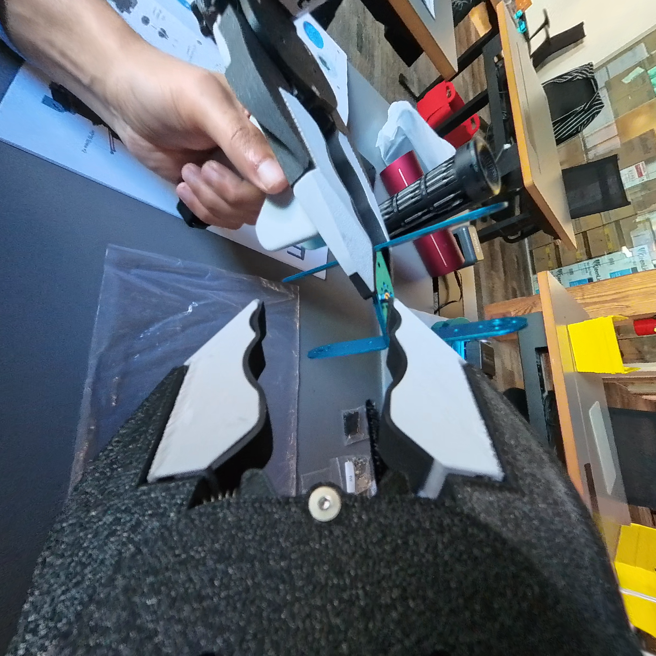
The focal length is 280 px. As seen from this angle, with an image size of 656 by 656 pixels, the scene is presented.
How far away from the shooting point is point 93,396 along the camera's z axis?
0.636 ft

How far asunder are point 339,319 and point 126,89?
266mm

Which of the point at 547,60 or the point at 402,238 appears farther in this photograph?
the point at 547,60

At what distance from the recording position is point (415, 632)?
38mm

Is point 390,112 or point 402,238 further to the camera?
point 390,112

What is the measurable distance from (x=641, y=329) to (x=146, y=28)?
276.5 cm

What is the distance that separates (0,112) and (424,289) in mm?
505

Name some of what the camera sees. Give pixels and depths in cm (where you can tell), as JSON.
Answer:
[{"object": "dark table", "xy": [39, 284], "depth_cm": 18.6}, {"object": "bracket", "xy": [383, 319]}, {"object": "clear plastic bag", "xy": [185, 319]}]

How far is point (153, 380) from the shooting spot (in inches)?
8.57

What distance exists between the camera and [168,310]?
0.761 ft

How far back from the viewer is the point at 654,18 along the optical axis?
124.89 inches

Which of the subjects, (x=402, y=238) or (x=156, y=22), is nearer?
(x=402, y=238)

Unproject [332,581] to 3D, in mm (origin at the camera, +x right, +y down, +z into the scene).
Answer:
(1, 39, 42)

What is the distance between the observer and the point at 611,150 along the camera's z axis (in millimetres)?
3303

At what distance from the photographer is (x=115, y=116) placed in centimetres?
18.2

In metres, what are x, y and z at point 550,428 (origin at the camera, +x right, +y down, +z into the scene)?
(0.848, 0.384, 1.047)

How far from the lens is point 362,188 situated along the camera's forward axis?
0.165 metres

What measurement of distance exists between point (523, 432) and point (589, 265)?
443.1cm
